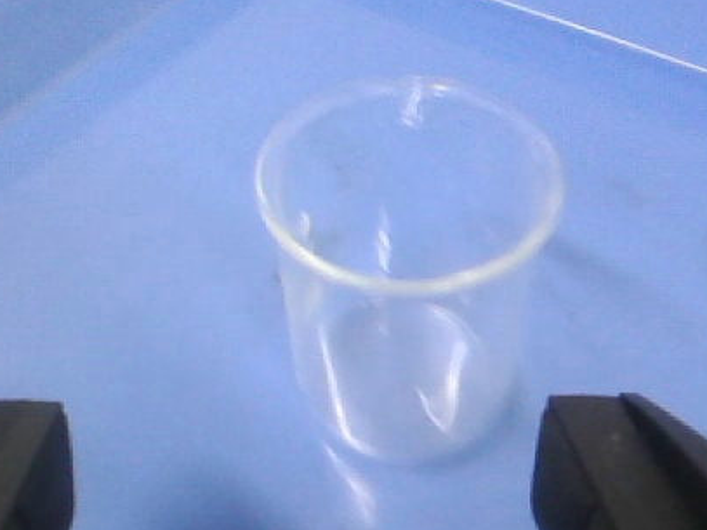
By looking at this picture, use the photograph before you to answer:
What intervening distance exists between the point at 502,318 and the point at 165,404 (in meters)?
0.075

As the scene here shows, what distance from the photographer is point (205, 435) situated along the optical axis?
173 mm

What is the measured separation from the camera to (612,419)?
0.108 m

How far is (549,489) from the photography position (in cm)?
10.8

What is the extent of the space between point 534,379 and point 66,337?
101 millimetres

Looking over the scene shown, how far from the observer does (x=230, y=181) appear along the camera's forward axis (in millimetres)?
219

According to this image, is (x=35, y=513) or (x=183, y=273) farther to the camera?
(x=183, y=273)

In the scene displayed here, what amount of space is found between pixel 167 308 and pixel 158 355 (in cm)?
1.3

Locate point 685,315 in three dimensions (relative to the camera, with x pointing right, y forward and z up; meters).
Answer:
(0.072, 0.192, -0.011)

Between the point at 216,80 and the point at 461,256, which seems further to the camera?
the point at 216,80

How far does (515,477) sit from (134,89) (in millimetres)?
150

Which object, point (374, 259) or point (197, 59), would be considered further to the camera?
point (197, 59)

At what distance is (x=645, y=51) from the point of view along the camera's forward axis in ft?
0.781

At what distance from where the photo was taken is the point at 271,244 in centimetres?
20.5

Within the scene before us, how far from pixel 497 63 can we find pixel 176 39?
0.096 m

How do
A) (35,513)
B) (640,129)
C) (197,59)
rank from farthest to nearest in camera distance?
(197,59), (640,129), (35,513)

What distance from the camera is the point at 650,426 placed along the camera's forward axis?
103 millimetres

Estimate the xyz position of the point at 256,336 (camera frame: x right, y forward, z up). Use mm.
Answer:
(-21, 189, -16)

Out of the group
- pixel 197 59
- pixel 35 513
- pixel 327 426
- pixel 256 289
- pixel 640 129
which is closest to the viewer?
pixel 35 513

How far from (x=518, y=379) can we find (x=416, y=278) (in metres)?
0.033

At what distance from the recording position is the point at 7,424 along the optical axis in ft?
0.325

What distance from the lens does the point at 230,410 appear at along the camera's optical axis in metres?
0.177

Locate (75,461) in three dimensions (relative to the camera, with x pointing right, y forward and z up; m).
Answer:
(-0.055, 0.170, -0.039)
